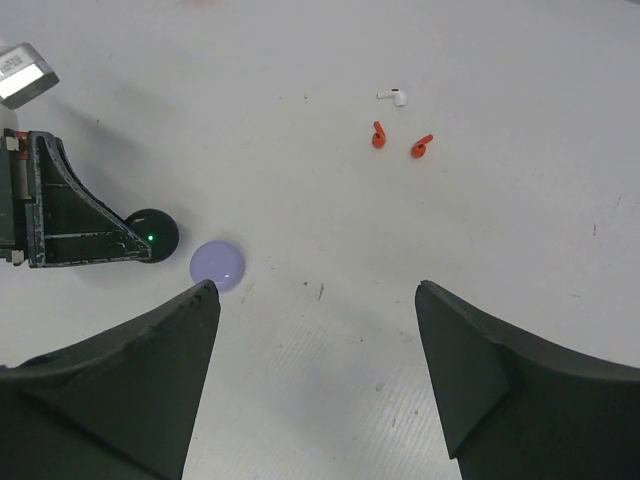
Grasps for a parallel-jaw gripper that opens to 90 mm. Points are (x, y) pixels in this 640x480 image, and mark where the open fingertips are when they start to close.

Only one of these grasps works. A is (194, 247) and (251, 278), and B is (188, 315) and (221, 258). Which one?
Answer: A

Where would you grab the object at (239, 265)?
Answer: [[206, 293], [235, 235]]

